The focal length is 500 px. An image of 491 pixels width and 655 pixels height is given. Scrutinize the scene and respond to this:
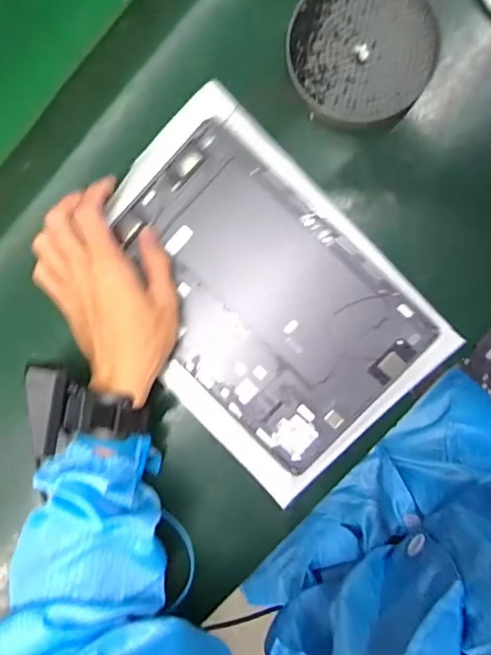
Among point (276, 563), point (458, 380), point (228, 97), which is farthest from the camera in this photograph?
point (458, 380)

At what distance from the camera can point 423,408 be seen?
22.07 inches

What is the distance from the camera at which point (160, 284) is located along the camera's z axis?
0.393 m

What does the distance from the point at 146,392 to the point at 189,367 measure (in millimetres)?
51

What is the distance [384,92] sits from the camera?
0.403 meters

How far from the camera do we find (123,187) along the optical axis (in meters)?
0.409

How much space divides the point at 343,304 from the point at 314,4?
0.234m

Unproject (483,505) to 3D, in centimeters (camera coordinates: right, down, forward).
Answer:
(19.6, 14.7, 41.1)

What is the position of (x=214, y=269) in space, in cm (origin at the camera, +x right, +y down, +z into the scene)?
(-2.6, -4.8, 41.6)

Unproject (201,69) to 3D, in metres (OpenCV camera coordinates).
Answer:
(-0.035, -0.207, 0.411)

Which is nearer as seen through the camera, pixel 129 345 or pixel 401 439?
pixel 129 345

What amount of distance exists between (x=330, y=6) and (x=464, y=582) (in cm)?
41.7

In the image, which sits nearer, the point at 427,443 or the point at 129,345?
the point at 129,345

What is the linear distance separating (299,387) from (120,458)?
6.02 inches

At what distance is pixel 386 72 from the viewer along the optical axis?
0.402 metres

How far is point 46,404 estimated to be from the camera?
370 millimetres

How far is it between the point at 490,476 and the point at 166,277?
1.150 ft

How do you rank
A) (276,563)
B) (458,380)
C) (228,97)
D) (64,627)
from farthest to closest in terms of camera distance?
(458,380) → (276,563) → (228,97) → (64,627)

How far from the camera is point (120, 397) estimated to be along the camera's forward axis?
0.369m

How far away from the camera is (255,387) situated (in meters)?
0.416

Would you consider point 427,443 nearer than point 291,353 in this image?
No

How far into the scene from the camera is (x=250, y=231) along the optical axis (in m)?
0.413

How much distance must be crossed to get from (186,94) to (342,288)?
0.202 metres
